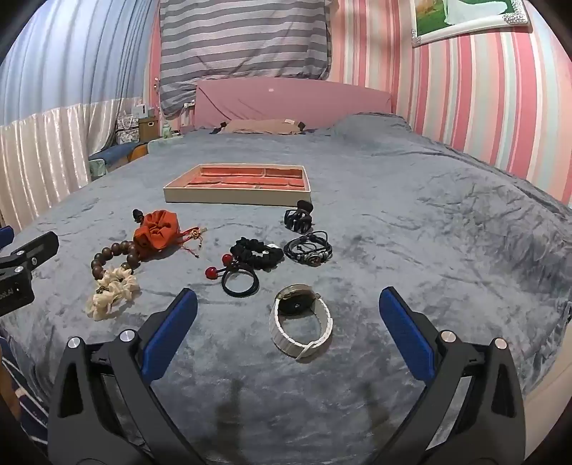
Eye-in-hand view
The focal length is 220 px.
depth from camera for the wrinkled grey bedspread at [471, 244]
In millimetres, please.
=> 339 millimetres
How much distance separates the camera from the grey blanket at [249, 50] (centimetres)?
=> 162.0 centimetres
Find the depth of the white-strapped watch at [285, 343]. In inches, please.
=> 6.9 inches
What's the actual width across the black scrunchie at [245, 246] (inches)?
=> 2.7 inches
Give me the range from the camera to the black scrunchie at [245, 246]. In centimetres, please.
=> 31.3 centimetres
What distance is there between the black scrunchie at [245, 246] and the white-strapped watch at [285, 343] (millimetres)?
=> 167 millimetres
